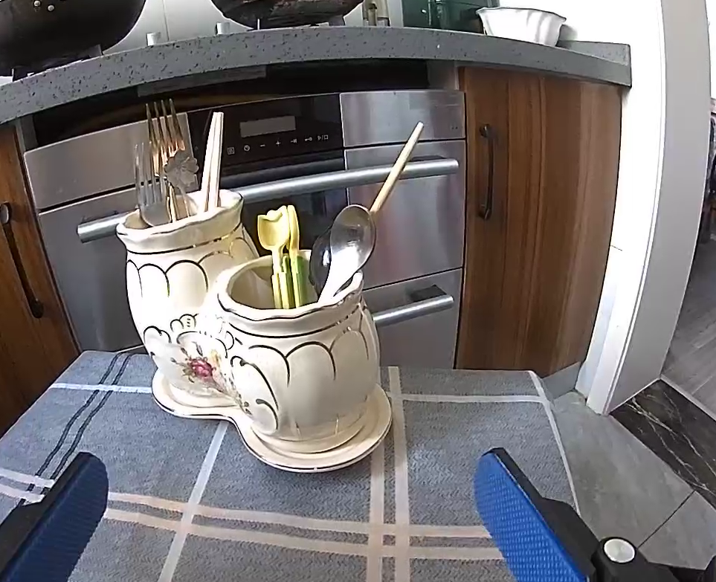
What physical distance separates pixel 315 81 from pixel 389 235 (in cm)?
23.7

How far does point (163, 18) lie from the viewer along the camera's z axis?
2.758 feet

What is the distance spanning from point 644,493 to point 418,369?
0.783m

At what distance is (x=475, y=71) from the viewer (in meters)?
0.609

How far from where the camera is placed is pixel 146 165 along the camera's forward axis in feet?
0.956

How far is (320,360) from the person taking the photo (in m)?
0.224

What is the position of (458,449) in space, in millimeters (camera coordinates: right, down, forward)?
(68, 101, 280)

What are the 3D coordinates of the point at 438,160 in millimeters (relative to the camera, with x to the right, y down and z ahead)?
(111, -174, 592)

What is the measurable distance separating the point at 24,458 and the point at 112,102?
416 mm

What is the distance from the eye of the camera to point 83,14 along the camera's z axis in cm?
49.9

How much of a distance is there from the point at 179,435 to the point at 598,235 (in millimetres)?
895

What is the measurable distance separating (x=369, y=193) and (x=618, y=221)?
23.91 inches

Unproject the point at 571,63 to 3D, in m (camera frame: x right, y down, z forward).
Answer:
(0.376, -0.389, 0.652)

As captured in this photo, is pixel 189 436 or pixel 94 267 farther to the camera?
pixel 94 267

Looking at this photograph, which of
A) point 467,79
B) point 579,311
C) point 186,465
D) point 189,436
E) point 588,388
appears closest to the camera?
point 186,465

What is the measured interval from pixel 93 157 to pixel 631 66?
942 millimetres

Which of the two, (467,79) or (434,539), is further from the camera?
(467,79)

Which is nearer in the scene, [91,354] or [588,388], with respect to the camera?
[91,354]

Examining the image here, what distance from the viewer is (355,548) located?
218 millimetres

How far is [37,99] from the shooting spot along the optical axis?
1.190ft

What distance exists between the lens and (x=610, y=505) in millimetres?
751

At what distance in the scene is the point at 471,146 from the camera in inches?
25.72

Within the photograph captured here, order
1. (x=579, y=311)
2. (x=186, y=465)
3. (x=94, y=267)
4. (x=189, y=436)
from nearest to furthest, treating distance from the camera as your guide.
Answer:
(x=186, y=465)
(x=189, y=436)
(x=94, y=267)
(x=579, y=311)
